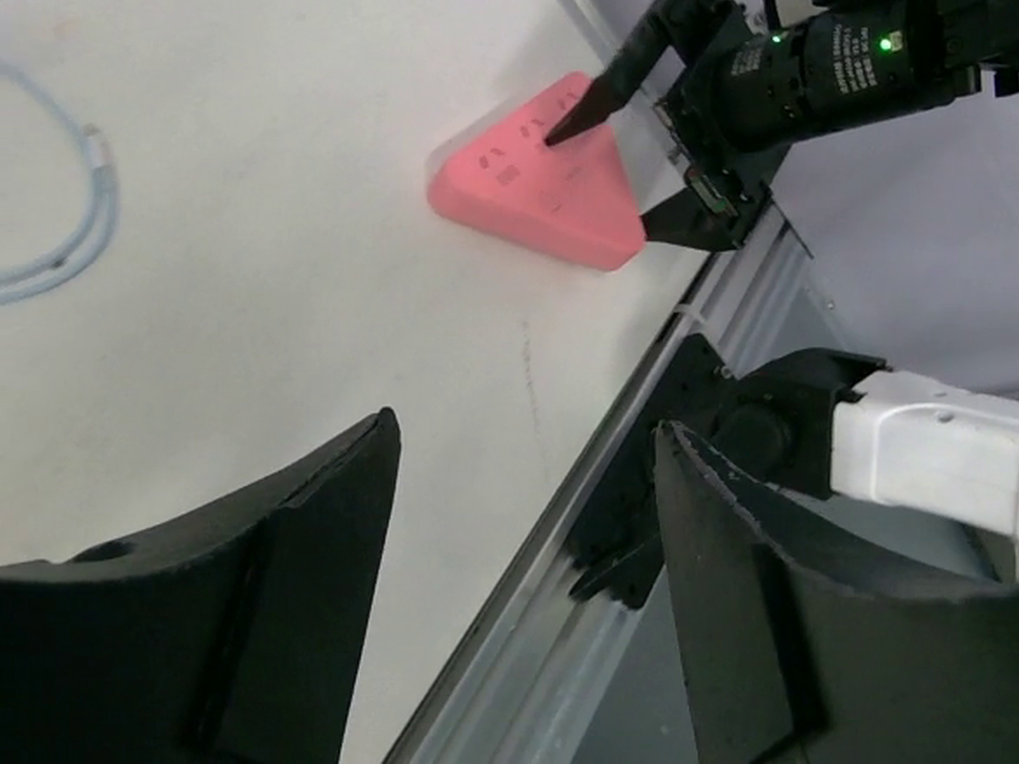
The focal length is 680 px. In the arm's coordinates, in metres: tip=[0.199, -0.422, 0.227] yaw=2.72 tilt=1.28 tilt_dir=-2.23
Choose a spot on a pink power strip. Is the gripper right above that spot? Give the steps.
Pink power strip: pixel (561, 200)
Going straight down, the gripper lands at: (252, 499)
Offset right in the image ≈ 0.140 m
Offset up in the image ≈ 0.186 m
Image right, in the arm's axes = (cos(yaw), sin(yaw)) = (cos(2.72), sin(2.72)) = (-0.912, 0.409)
Image up, in the arm's axes = (-sin(yaw), cos(yaw)) = (-0.409, -0.912)
Move = offset right × image right + offset up × image up = 0.140 × (-0.912, 0.409) + 0.186 × (-0.409, -0.912) = (-0.204, -0.112) m
Goal = tip + move = (0.199, -0.422) + (-0.204, -0.112) = (-0.005, -0.534) m
Distance to move = √((-0.204)² + (-0.112)²) = 0.233 m
Lined up (within 0.02 m)? 0.233 ≥ 0.02, so no
